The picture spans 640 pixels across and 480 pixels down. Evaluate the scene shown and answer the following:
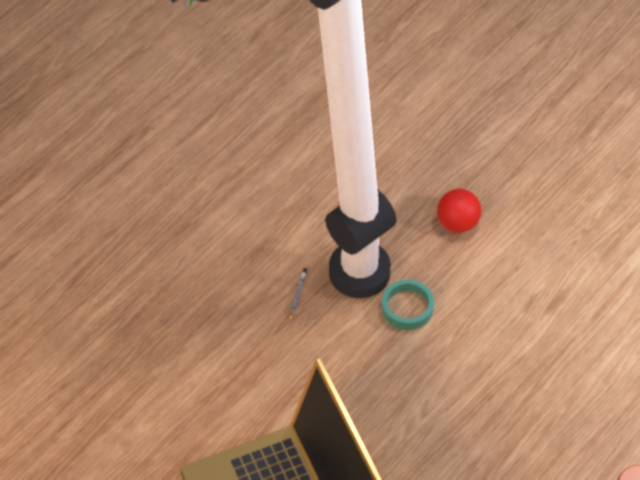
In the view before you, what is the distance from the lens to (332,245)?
326.3 cm

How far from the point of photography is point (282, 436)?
301.2 cm

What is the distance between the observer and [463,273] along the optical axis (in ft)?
10.579

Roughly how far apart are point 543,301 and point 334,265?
15.17 inches

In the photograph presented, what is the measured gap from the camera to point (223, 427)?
303.7 cm

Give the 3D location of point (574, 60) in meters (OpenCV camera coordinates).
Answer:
(0.512, -0.361, 3.529)

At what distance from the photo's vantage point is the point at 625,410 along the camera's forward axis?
305.2 cm

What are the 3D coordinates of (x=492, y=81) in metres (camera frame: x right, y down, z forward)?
(0.344, -0.316, 3.497)

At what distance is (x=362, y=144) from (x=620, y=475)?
0.703 meters

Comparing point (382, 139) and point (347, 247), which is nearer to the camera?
point (347, 247)

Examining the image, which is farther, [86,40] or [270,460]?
[86,40]

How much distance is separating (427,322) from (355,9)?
0.701 m

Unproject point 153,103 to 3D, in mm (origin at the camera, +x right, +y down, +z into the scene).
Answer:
(-329, -270, 3468)

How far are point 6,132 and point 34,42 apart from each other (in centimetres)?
23.8

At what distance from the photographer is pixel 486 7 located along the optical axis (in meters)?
3.615

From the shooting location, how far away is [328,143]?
3406 millimetres

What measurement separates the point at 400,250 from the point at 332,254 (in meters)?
0.135

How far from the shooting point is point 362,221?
3044mm

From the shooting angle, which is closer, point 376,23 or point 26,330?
point 26,330

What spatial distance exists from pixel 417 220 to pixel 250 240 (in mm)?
316

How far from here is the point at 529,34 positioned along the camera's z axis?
3.571 metres
